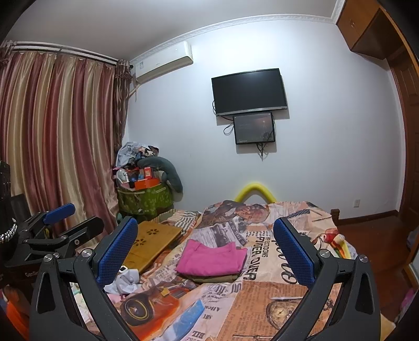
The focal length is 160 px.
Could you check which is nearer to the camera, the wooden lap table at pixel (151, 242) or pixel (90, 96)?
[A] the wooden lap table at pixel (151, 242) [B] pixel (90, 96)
A
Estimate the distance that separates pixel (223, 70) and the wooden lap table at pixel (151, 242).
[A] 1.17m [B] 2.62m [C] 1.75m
C
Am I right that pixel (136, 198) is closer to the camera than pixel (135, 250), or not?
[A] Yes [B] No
B
